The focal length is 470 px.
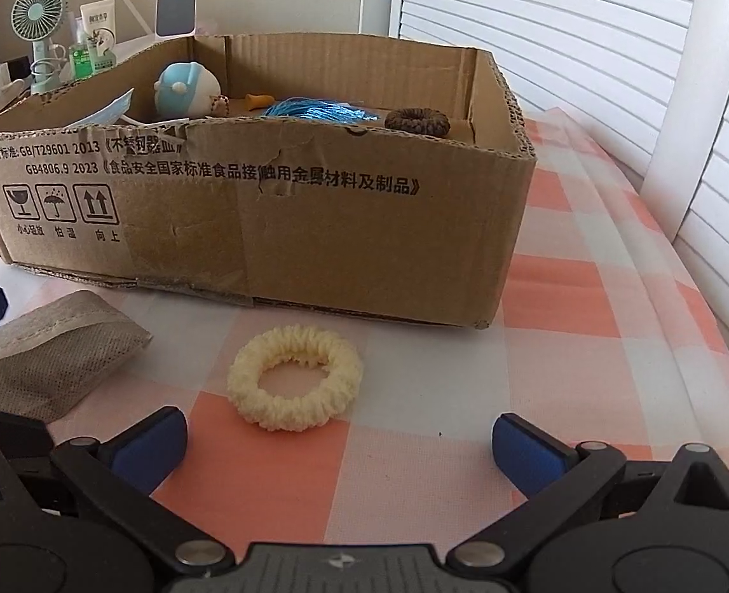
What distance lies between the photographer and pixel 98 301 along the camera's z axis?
16.0 cm

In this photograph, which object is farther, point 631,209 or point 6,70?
point 6,70

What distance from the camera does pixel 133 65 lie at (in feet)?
0.938

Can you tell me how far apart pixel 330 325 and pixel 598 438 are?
0.113m

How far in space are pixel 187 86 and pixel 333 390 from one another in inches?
9.85

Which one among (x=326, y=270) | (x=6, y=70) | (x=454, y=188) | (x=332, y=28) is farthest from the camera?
(x=332, y=28)

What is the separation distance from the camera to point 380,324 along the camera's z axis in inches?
7.57

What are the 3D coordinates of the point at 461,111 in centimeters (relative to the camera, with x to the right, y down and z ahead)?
(8.0, -15.0, 36.2)

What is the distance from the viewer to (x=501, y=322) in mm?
197

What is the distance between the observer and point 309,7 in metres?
0.856

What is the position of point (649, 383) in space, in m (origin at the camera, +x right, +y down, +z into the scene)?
(0.120, 0.036, 0.171)

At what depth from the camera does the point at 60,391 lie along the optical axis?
0.470 feet

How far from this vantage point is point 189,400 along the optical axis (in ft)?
0.521

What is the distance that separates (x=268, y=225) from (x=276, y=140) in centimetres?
3.3

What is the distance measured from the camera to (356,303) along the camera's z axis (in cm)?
18.6

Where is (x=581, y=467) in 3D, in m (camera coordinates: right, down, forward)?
(0.043, 0.033, 0.082)

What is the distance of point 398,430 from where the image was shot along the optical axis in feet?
0.511

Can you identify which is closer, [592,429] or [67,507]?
[67,507]

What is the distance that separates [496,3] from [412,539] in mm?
644

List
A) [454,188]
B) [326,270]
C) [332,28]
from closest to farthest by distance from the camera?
[454,188], [326,270], [332,28]

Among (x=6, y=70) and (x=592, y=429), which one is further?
(x=6, y=70)

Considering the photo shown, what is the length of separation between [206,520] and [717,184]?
1.182 ft

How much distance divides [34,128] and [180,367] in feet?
0.560
